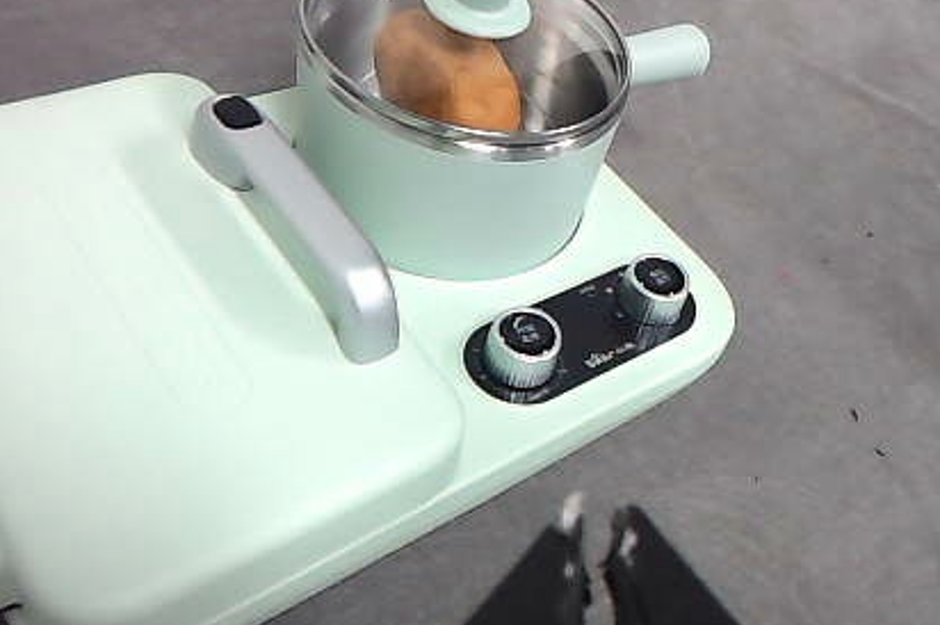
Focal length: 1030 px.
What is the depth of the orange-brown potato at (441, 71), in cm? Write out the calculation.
Actual size ≈ 7.8 cm
Edges: (377, 42), (520, 108)
Apparent size = sqrt((520 - 377)^2 + (108 - 42)^2) = 157 px
Depth = focal length * actual size / apparent size = 1030 * 7.8 / 157 = 51.2 cm
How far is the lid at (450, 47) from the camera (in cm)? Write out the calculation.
Actual size ≈ 15.5 cm
Edges: (302, 47), (624, 47)
Apparent size = 624 - 302 = 322 px
Depth = focal length * actual size / apparent size = 1030 * 15.5 / 322 = 49.6 cm
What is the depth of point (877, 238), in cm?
70.7
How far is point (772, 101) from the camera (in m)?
0.79
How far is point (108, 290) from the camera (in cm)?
40.7
